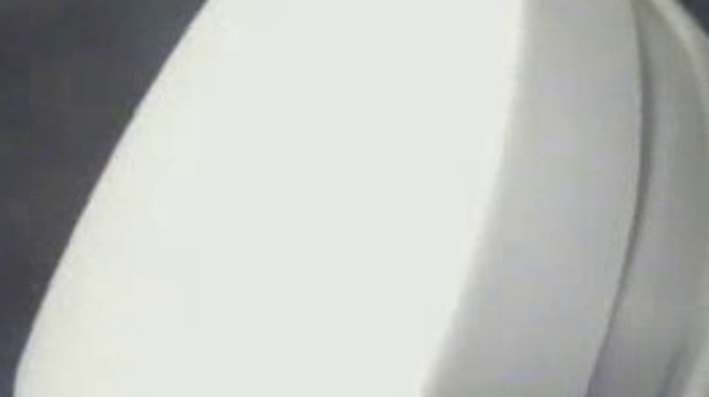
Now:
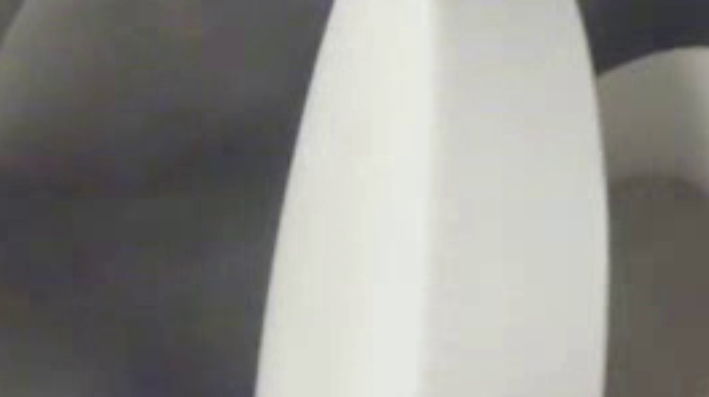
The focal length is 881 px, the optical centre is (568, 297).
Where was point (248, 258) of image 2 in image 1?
[38, 144]
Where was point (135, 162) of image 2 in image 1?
out of view
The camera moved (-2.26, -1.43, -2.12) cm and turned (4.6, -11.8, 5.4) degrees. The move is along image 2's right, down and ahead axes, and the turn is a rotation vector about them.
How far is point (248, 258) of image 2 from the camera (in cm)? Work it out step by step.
In image 1: (38, 144)
Lens distortion: too large to triangulate
Depth by eye ~ 58.9 cm
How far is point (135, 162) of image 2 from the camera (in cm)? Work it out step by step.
In image 1: out of view, so can't triangulate
Depth by eye ~ 52.1 cm
